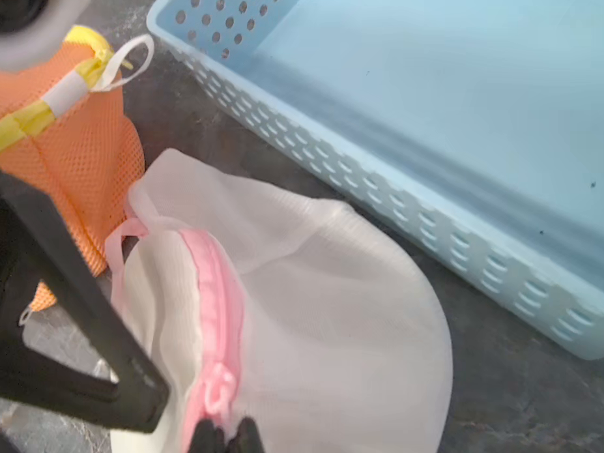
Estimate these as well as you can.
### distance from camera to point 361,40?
12 in

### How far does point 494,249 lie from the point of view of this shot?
7 in

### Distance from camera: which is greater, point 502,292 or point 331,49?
Point 331,49

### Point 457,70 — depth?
11 in

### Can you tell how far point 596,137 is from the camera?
10 in

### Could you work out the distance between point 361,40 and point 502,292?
7 in

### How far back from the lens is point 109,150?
10 in

